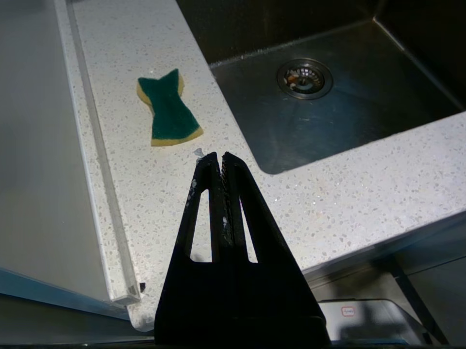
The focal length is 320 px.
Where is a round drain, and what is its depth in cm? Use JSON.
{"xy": [303, 75], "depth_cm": 67.5}
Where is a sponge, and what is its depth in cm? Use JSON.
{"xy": [176, 127], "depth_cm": 35.4}
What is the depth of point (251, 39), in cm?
67.9
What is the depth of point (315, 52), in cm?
70.5
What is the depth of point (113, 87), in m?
0.40
